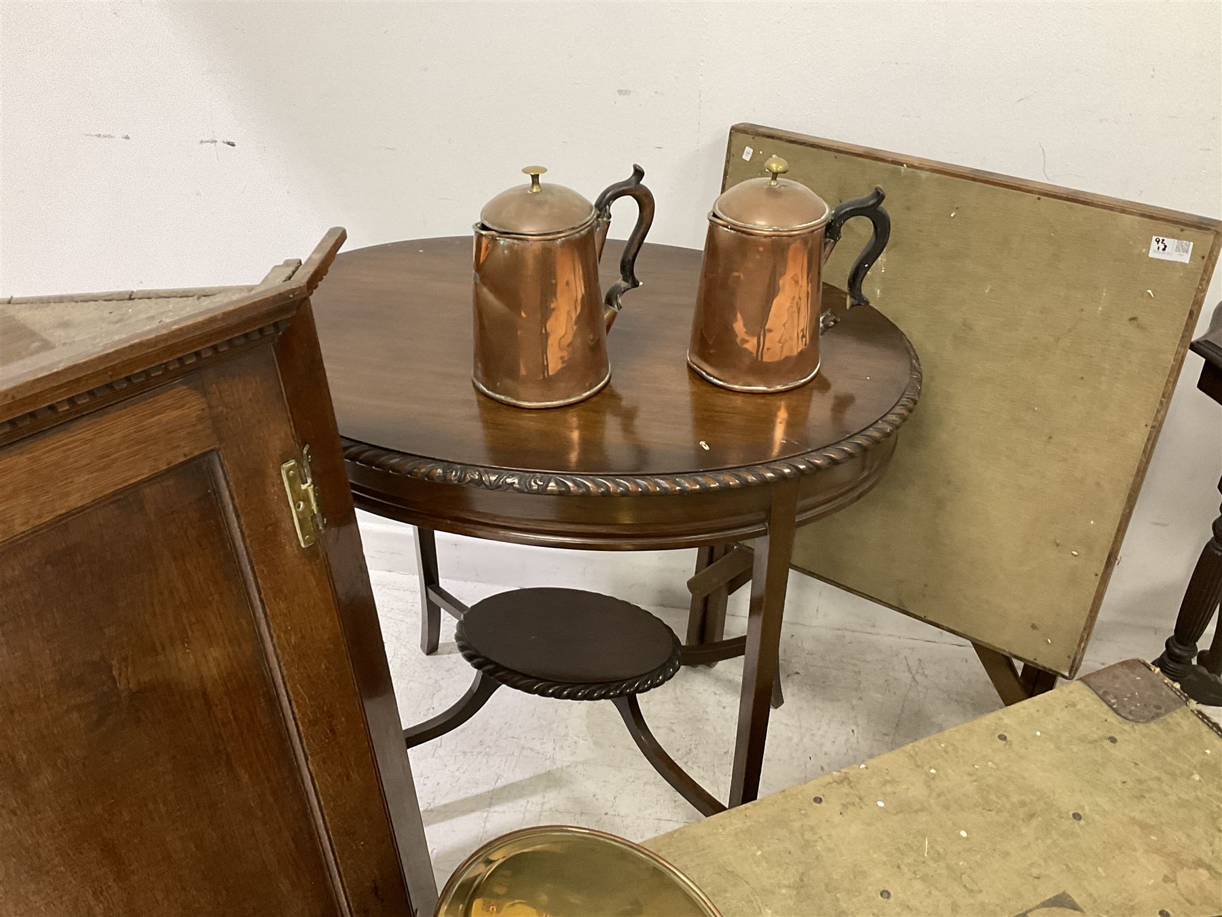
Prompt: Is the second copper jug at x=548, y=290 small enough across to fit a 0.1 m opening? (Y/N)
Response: N

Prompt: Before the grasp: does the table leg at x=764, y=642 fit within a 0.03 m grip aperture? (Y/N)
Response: N

